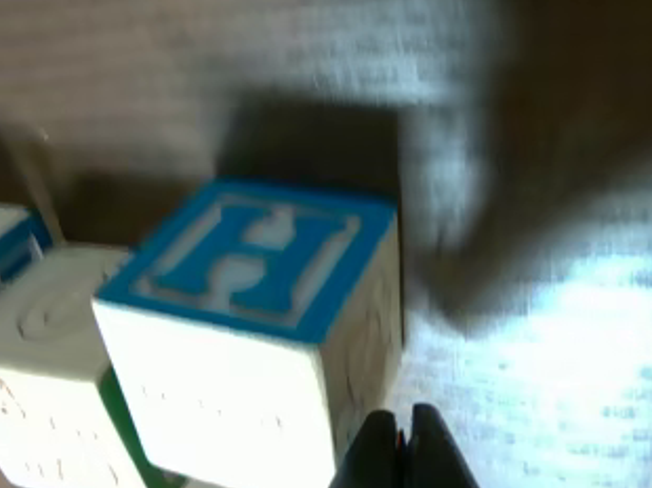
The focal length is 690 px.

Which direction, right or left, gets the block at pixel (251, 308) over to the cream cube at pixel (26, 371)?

left

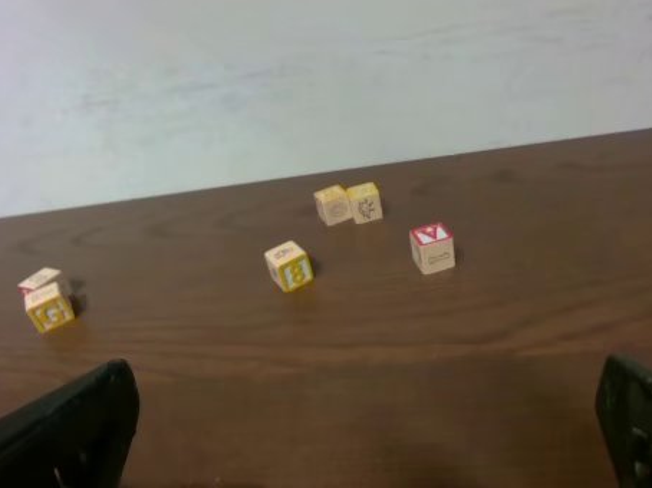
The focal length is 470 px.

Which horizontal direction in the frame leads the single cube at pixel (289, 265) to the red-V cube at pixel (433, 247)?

right

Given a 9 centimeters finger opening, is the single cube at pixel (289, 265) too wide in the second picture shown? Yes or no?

no

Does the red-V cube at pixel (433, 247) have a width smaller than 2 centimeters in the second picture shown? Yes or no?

no

